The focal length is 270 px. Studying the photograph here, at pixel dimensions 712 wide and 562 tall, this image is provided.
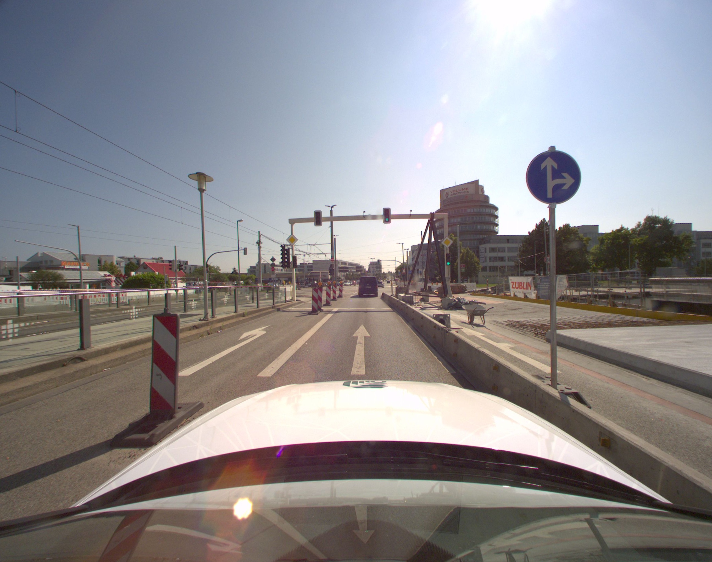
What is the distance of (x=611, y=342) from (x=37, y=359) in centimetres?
1023

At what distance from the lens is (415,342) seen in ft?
21.1

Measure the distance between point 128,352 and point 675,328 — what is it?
12100 mm

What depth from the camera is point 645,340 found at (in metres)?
5.42

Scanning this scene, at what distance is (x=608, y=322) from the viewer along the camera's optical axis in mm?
8506

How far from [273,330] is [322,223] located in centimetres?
1132

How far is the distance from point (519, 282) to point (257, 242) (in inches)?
1827

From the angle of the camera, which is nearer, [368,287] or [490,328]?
[490,328]

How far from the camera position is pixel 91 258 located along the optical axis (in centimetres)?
7665

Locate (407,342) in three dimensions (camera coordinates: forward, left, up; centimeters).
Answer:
(648, -113, -151)

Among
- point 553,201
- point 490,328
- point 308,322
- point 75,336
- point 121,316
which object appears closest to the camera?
point 553,201

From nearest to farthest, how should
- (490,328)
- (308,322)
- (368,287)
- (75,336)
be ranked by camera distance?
(75,336)
(490,328)
(308,322)
(368,287)

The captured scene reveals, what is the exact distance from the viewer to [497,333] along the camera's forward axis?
310 inches

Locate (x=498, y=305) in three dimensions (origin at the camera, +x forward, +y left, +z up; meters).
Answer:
(15.12, -7.83, -1.43)

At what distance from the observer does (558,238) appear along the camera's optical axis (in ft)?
192

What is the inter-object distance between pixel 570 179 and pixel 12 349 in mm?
9104

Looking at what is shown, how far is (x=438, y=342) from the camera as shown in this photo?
19.3 ft

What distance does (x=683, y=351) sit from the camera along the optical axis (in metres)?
4.61

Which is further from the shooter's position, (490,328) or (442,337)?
(490,328)

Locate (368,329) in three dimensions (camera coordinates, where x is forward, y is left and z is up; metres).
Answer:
(8.31, -0.22, -1.53)

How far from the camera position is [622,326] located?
21.9 feet

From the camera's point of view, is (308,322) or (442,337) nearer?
(442,337)

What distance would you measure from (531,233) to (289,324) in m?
68.1
